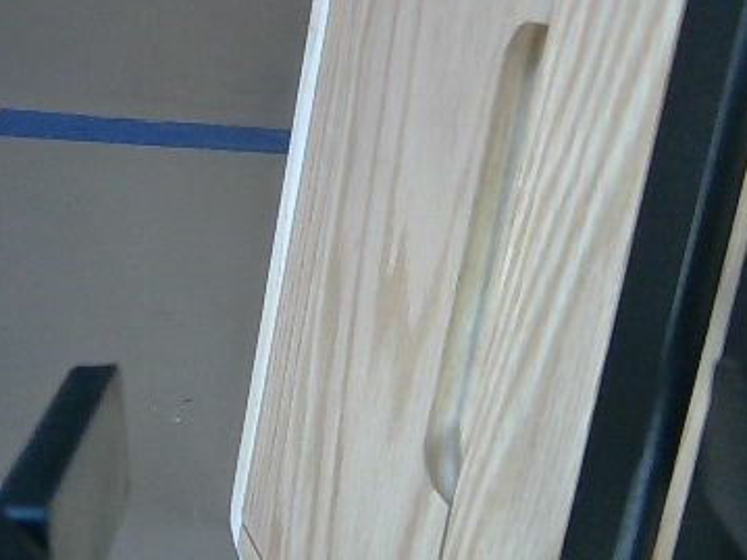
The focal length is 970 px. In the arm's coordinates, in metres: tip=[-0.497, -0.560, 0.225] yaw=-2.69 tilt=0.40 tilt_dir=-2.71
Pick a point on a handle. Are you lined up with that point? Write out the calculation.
Handle: pixel (700, 205)
Going straight down, the gripper lands at: (151, 147)
Gap right in the picture ≈ 0.028 m
Gap up in the picture ≈ 0.037 m (measured parallel to the ground, though from here the point appears below the landing spot)
Picture right, in the arm's axes = (cos(yaw), sin(yaw)) = (cos(-2.69), sin(-2.69)) = (-0.900, -0.436)
Picture up, in the arm's axes = (-sin(yaw), cos(yaw)) = (0.436, -0.900)
Move = gap right × picture right + gap up × picture up = 0.028 × (-0.900, -0.436) + 0.037 × (0.436, -0.900) = (-0.009, -0.046) m
New position = tip + move = (-0.497, -0.560) + (-0.009, -0.046) = (-0.506, -0.606) m
Distance to move = √((-0.009)² + (-0.046)²) = 0.047 m
Lined up (within 0.02 m)? 0.047 ≥ 0.02, so no
